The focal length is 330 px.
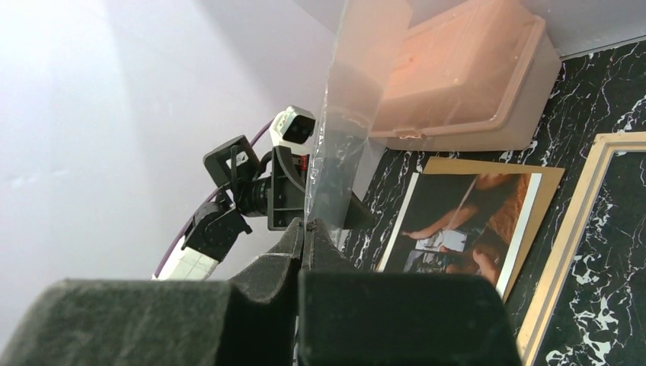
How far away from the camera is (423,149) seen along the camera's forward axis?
2.587 ft

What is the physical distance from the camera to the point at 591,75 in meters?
0.546

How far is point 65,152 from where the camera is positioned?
0.656m

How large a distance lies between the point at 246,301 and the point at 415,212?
0.737m

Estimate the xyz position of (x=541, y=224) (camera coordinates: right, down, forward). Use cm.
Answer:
(33.6, 5.9, 50.6)

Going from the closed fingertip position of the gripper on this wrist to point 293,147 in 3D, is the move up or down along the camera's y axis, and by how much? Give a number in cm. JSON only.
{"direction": "up", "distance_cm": 7.0}

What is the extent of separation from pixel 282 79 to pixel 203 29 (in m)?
0.210

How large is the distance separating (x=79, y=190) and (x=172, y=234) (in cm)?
20.3

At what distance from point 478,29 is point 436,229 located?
1.215 feet

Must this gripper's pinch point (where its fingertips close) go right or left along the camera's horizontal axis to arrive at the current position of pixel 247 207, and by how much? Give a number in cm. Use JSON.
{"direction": "left", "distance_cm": 9.8}

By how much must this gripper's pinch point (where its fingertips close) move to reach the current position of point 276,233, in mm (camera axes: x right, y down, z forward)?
(-115, 105, 707)

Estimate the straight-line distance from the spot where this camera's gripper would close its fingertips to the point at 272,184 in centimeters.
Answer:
24.3

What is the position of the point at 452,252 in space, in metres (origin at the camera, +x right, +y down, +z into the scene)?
(0.240, 0.124, 0.615)

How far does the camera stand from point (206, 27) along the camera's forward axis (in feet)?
2.468

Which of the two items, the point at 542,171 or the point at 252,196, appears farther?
the point at 542,171

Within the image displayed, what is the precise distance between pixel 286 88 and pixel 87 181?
0.489m

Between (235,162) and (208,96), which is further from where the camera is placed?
(208,96)

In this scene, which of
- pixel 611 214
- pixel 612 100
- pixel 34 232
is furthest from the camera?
pixel 34 232

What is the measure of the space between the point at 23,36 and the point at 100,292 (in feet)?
2.795

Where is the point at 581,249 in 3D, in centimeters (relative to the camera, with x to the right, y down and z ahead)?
(35.4, 8.7, 44.8)

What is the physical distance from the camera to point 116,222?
0.702 metres

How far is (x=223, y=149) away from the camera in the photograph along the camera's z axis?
0.439 m

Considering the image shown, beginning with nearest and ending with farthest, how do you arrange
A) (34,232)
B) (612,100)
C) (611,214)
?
(611,214), (612,100), (34,232)

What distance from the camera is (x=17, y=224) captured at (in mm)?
633

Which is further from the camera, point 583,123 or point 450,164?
point 450,164

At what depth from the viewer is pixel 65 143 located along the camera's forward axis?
2.151ft

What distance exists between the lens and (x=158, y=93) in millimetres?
720
